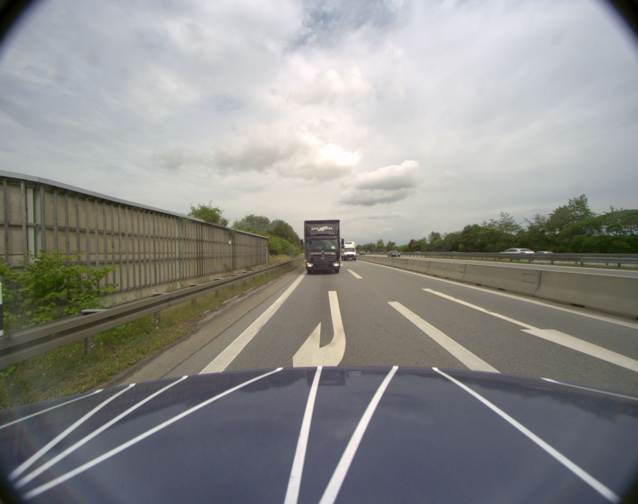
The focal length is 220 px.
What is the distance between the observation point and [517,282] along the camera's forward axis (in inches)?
292

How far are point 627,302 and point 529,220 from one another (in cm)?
7264

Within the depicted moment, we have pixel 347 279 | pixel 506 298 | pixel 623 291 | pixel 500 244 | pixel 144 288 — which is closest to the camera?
pixel 623 291

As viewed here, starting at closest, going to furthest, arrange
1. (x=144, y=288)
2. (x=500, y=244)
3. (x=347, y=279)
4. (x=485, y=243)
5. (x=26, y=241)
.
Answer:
(x=26, y=241) → (x=144, y=288) → (x=347, y=279) → (x=500, y=244) → (x=485, y=243)

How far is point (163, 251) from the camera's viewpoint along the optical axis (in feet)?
25.5

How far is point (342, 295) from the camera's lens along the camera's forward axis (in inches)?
329

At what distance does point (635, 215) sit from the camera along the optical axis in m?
32.8

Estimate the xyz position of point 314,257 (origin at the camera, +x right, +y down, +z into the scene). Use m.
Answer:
(-0.36, 0.20, 14.64)

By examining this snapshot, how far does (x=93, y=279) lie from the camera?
15.7ft

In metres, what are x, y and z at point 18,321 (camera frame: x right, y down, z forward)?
(-5.39, 1.19, 4.00)

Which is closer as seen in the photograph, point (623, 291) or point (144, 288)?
point (623, 291)

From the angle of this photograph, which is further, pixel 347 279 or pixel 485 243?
pixel 485 243

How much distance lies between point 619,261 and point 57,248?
25709mm

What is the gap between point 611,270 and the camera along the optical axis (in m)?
14.2

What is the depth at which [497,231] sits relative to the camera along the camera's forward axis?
62408 mm

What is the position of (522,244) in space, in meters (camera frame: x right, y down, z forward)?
(45.64, -2.28, 50.51)

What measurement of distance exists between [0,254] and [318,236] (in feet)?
44.7

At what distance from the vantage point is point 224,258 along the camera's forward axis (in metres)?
12.3

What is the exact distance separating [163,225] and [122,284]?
2.40 m

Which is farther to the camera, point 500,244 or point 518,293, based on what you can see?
point 500,244

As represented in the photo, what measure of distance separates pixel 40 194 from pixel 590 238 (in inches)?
2336

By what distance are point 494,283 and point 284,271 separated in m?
13.5

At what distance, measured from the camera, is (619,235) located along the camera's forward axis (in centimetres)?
3310
